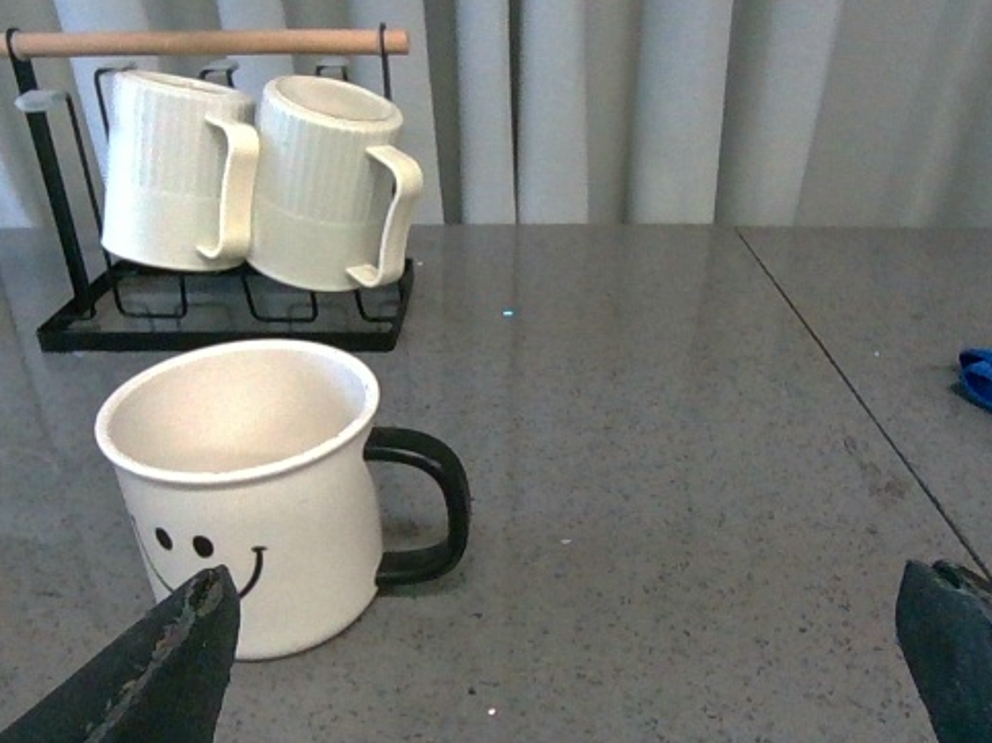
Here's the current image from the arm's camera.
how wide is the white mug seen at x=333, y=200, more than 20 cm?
no
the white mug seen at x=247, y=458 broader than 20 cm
no
